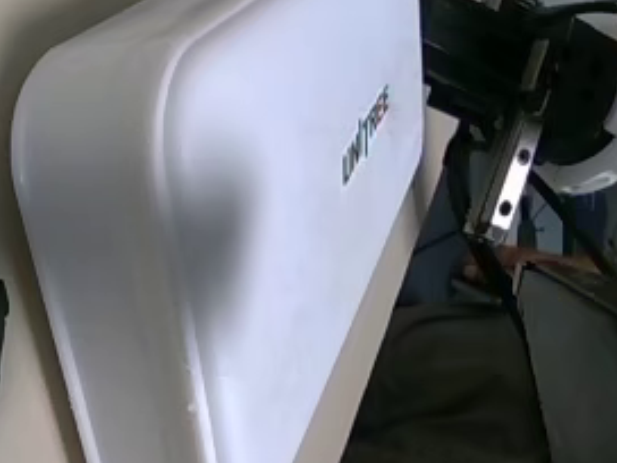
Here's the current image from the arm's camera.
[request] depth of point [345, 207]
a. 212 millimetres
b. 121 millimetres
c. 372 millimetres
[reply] a
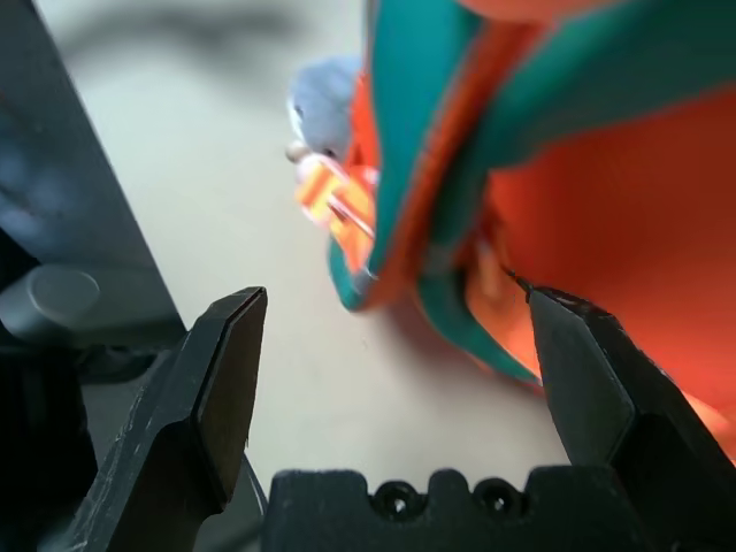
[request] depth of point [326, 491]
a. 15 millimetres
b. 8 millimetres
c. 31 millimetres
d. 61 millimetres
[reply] d
